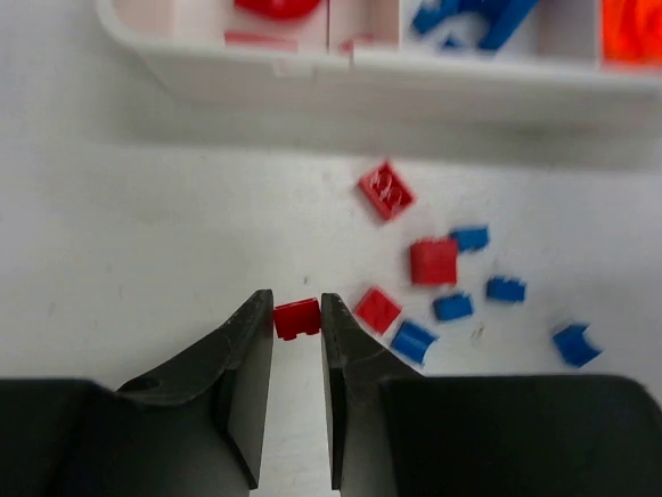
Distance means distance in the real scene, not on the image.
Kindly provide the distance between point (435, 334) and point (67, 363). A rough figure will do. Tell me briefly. 6 inches
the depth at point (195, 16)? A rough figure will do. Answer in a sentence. Its depth is about 8 inches.
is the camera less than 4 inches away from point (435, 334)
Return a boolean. false
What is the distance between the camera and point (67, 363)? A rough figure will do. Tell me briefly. Roughly 7 inches from the viewpoint.
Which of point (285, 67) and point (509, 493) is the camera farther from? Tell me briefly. point (285, 67)
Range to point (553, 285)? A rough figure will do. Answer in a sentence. It's about 9 inches away.
